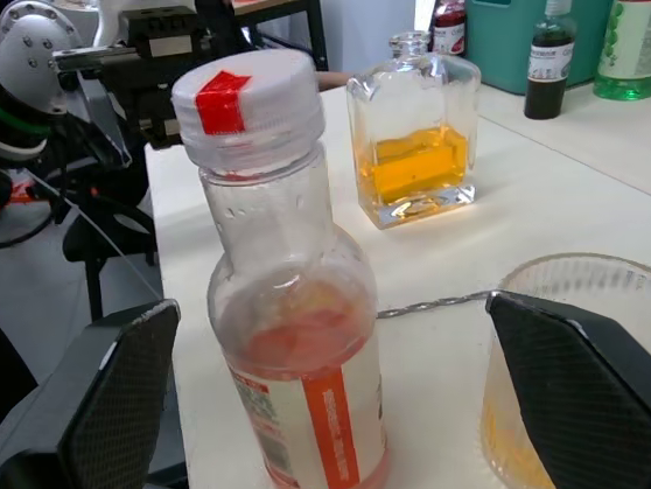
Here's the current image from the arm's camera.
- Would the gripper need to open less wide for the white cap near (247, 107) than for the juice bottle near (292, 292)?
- Yes
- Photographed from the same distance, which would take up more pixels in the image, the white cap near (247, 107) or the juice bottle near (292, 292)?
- The juice bottle
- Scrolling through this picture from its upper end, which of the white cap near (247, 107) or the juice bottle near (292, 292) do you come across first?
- The white cap
